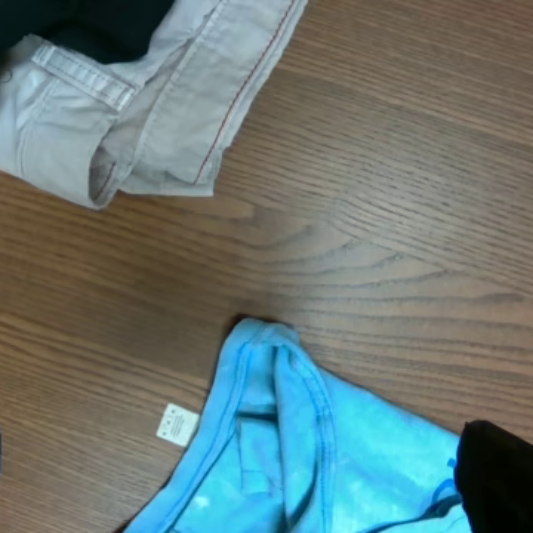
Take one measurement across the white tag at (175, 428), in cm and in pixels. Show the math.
Real size ≈ 2.5 cm
Edges: (170, 442), (184, 409)
Apparent size = √((184 - 170)² + (442 - 409)²) = 36 px
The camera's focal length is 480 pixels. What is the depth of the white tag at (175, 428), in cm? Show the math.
Distance = focal length · real size / apparent size = 480 · 2.5 / 36 = 33.3 cm
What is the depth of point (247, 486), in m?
0.329
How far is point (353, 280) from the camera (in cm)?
31.8
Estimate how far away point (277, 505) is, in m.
0.328
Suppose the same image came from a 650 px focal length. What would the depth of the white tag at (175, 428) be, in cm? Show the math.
Distance = focal length · real size / apparent size = 650 · 2.5 / 36 = 45.1 cm
